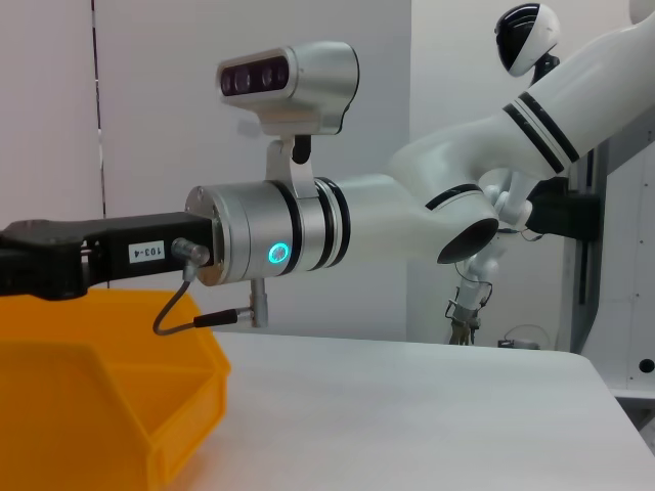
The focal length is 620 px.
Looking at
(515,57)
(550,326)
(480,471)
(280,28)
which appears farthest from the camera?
(550,326)

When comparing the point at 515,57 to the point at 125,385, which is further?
the point at 515,57

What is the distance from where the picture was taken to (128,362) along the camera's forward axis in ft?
1.63

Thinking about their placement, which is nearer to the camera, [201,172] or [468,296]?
[201,172]

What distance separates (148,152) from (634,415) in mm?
1721

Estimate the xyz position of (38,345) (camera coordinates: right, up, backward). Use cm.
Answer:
(-16.3, -5.6, -36.2)

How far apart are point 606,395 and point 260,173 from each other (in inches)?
18.43

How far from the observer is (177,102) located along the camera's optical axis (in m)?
0.80

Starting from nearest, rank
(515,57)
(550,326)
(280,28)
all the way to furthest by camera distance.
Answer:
(280,28) → (515,57) → (550,326)

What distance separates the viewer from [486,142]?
50.1 cm

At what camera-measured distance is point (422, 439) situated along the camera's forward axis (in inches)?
19.74

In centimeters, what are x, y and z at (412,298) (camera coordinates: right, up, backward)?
(35.5, -19.5, -240.6)

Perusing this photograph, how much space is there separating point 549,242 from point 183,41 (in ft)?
5.93

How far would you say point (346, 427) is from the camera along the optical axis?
52.4 cm

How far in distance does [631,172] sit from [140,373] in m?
1.70

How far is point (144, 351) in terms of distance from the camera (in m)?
0.49

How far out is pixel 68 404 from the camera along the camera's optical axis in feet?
1.21

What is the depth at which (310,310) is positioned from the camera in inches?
32.01

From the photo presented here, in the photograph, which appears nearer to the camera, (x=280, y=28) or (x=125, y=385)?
(x=125, y=385)

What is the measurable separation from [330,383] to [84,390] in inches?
11.88

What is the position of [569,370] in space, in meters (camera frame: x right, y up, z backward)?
(0.259, -0.128, -0.654)

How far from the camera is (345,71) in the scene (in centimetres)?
35.6

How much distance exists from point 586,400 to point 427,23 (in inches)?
74.93
